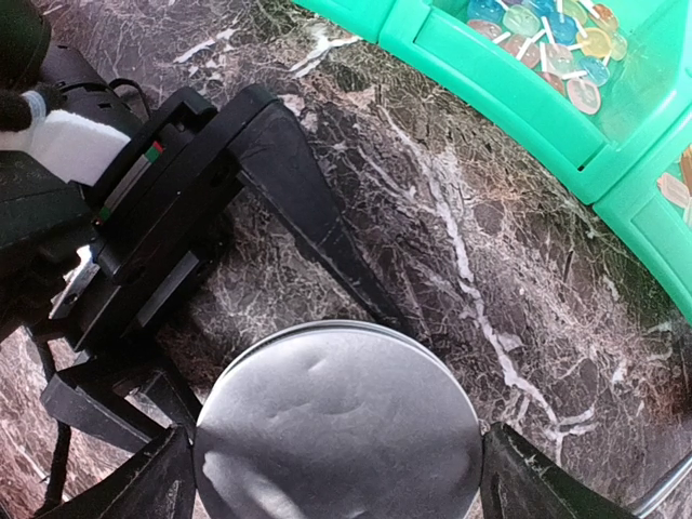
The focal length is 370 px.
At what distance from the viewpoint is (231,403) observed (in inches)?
3.56

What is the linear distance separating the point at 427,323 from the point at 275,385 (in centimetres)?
8.9

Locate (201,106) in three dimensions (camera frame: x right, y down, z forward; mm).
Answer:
(-39, -44, 96)

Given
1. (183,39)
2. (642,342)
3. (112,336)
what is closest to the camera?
(112,336)

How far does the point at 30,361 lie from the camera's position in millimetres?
162

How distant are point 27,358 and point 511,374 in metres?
0.266

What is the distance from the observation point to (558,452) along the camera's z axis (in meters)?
0.149

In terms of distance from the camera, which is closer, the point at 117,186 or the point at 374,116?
the point at 117,186

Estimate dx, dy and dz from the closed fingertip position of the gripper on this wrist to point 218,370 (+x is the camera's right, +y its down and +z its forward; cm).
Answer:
(-5.4, -0.1, 6.6)

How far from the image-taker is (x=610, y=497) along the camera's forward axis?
14.4 cm

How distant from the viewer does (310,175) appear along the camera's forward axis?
95 millimetres

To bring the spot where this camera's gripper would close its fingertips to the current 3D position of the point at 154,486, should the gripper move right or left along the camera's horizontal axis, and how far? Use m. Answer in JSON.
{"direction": "left", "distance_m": 0.043}

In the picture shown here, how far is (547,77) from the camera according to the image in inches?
6.33

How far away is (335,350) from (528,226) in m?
0.124

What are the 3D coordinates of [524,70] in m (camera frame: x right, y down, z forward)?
(0.077, -0.077, 0.124)

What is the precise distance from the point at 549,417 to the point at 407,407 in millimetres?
115

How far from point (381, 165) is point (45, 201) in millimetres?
143

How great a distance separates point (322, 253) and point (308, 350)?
0.026 meters

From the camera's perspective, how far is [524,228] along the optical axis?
0.163m

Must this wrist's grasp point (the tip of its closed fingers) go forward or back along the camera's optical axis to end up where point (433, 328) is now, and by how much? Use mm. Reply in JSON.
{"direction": "forward", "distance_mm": 66}

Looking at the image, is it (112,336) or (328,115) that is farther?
(328,115)

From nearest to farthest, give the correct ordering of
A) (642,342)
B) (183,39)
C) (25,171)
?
(25,171) < (642,342) < (183,39)

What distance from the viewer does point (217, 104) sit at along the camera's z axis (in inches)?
6.89

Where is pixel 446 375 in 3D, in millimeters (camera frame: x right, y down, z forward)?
(29, 30, 91)

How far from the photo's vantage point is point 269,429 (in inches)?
3.53

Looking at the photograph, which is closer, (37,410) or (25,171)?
(25,171)

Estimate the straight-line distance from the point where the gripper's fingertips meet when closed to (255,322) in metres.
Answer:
0.081
